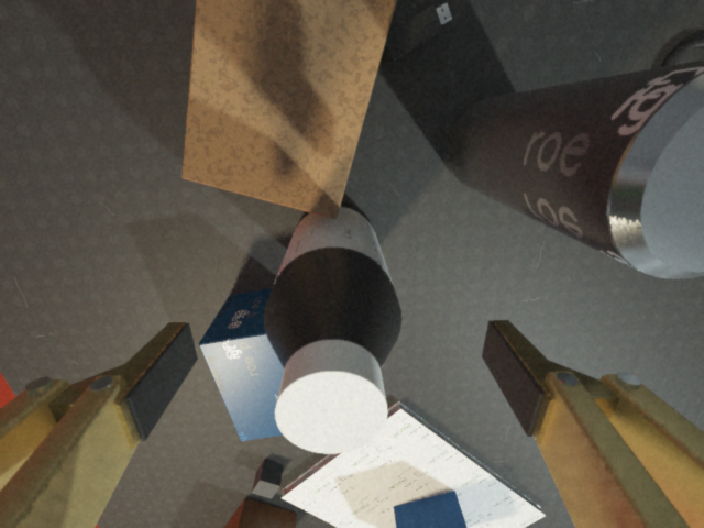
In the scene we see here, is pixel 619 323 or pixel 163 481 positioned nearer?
pixel 619 323

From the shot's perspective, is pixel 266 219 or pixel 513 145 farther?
pixel 266 219

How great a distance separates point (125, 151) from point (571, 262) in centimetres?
29.9

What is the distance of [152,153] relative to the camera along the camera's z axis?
0.19 metres

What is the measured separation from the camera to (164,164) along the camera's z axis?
19.3 cm

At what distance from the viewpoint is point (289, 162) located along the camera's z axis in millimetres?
142

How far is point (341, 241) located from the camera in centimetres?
13.5

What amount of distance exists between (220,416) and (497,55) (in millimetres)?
326

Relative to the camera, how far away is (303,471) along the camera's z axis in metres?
0.31

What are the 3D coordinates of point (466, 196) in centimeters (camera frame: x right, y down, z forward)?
(7.4, -4.4, 20.8)

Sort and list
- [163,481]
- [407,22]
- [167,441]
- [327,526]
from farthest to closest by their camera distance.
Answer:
[327,526] > [163,481] > [167,441] > [407,22]

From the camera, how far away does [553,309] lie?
9.67 inches

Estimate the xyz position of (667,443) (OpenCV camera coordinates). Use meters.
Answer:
(0.065, 0.037, 0.066)

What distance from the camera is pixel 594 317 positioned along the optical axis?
0.820ft

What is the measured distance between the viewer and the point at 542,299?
9.52 inches

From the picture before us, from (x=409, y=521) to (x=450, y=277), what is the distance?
0.800ft

